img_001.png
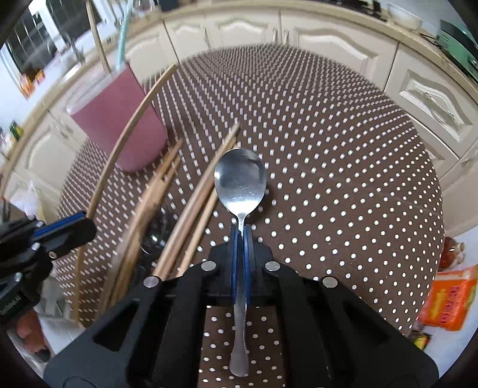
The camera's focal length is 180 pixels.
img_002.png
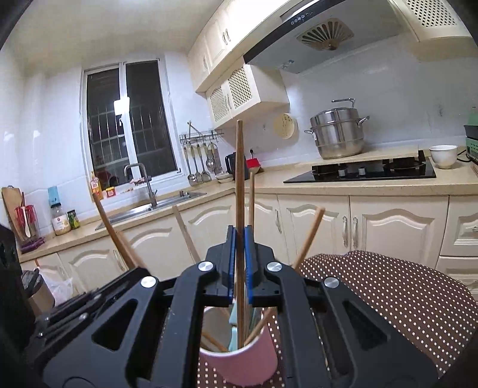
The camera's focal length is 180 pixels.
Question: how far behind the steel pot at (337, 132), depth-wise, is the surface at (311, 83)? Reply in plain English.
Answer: That's about 31.0 cm.

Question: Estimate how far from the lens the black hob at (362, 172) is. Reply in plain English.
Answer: I'd estimate 56.1 cm.

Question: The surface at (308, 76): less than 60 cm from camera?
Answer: No.

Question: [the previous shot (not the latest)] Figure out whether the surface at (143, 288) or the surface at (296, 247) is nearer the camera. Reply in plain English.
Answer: It's the surface at (143, 288).

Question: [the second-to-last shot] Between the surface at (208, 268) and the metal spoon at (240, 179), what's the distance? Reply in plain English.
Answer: Close to 7.6 cm.

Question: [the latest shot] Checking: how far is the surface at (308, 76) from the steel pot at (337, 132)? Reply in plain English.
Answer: I'd say 58.2 cm.

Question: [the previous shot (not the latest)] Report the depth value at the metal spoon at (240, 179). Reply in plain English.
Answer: It's 13.9 cm away.

